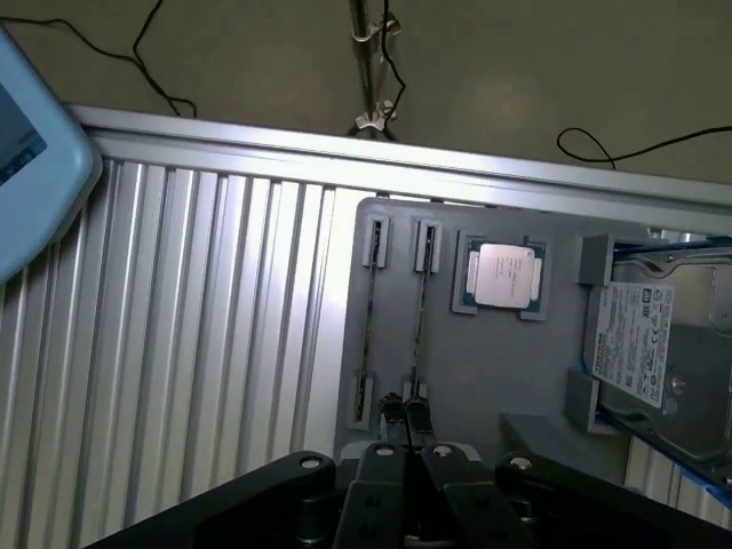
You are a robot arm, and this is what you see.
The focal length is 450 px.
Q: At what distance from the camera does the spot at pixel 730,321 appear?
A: By my estimate, the spot at pixel 730,321 is 18.1 centimeters from the camera.
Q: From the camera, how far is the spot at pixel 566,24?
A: Seen from the camera, the spot at pixel 566,24 lies at a depth of 117.5 centimeters.
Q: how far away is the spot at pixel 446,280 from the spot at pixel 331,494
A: A string stretched from the spot at pixel 331,494 to the spot at pixel 446,280 would measure 23.2 centimeters.
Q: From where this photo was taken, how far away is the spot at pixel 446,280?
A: The distance from the camera to the spot at pixel 446,280 is 31.6 centimeters.
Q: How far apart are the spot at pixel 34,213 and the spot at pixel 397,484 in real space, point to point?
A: A straight line from the spot at pixel 34,213 to the spot at pixel 397,484 would be 31.3 centimeters long.
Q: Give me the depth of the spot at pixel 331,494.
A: Along the camera's viewing axis, the spot at pixel 331,494 is 9.8 centimeters out.
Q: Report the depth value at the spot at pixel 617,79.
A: The estimated depth of the spot at pixel 617,79 from the camera is 117.3 centimeters.
